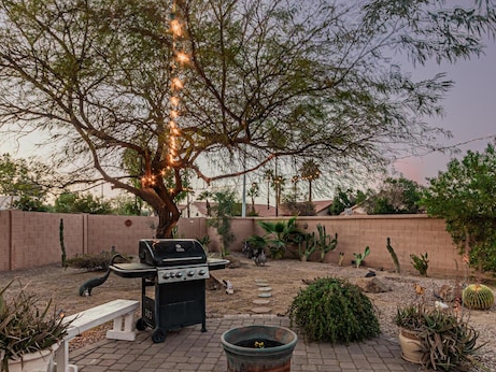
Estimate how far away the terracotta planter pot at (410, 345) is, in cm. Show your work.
Edges: (407, 329), (414, 364)
Actual size ≈ 37.1 cm
Apparent size = √((414 - 407)² + (364 - 329)²) = 36 px
Focal length ≈ 350 px
Depth = focal length × actual size / apparent size = 350 × 37.1 / 36 = 360.7 cm
